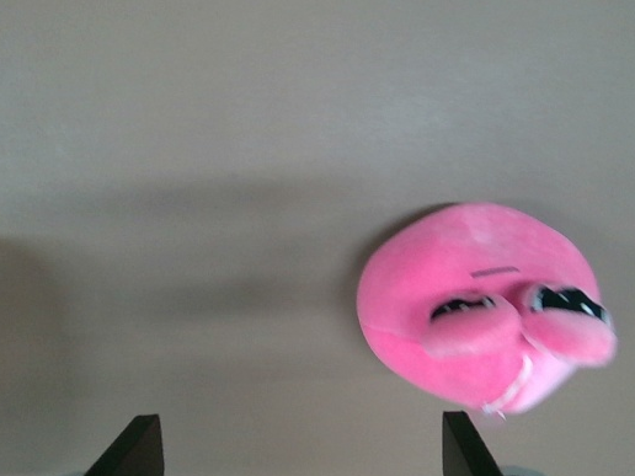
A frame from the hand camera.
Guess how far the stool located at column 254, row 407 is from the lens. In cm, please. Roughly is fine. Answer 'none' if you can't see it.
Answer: none
What distance is the toy located at column 480, row 308 from the camera at in cm? Roughly is fine. Answer 'none' if you can't see it.
Answer: Approx. 29 cm.
Depth reading at point column 92, row 140 in cm? Roughly is fine.
Answer: Approx. 45 cm.
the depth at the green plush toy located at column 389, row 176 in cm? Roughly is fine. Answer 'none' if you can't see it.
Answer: none
